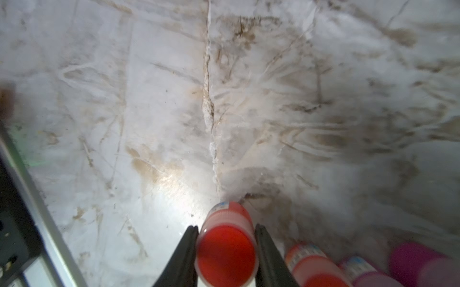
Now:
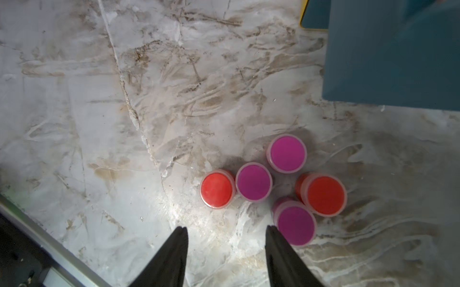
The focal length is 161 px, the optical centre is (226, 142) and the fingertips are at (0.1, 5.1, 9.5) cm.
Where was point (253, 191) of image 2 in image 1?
out of view
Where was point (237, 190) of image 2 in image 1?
out of view
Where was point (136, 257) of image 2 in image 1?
out of view
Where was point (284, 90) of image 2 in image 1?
[453, 173]
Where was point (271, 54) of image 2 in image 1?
[447, 109]
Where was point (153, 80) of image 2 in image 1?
[252, 71]
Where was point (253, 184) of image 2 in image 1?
out of view
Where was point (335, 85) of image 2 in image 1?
out of view
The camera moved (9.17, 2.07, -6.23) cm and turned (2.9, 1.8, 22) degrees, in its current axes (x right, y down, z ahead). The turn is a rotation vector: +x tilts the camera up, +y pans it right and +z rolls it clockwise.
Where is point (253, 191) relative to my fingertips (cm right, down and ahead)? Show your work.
Same point in image 1: out of view, so can't triangulate
Estimated depth ~ 14.5 cm
Right of the camera ~ 2.4 cm
Down from the camera ~ 4.1 cm
Offset = (right, down, depth) - fingertips = (2.4, 4.1, 14.5) - (0.1, 5.1, 9.5) = (2.3, -1.0, 5.0) cm
Between the fingers? no
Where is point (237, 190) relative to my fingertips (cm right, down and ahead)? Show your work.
Same point in image 1: out of view, so can't triangulate
Estimated depth ~ 14.8 cm
Right of the camera ~ 1.0 cm
Down from the camera ~ 4.1 cm
Offset = (right, down, depth) - fingertips = (1.0, 4.1, 14.8) - (0.1, 5.1, 9.5) = (0.9, -1.0, 5.3) cm
Between the fingers? no
